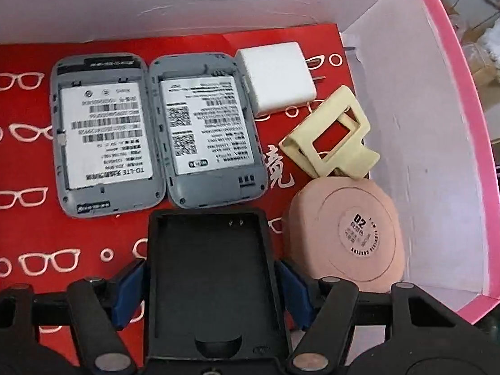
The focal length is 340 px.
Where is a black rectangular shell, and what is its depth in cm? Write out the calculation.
Pixel: (212, 274)
Edge pixels: (149, 285), (277, 285)
Size in the image = 277 - 149 = 128 px
Physical size ≈ 4.9 cm
Distance = focal length · physical size / size in the image = 340 · 4.9 / 128 = 13.0 cm
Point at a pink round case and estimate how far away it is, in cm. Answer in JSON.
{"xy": [347, 234], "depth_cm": 17.6}
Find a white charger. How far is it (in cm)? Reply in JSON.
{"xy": [277, 81], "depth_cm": 19.6}
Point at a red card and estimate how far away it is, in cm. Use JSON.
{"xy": [28, 229], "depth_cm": 15.9}
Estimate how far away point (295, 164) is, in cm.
20.8
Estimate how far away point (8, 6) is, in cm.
14.1
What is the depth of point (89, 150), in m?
0.173
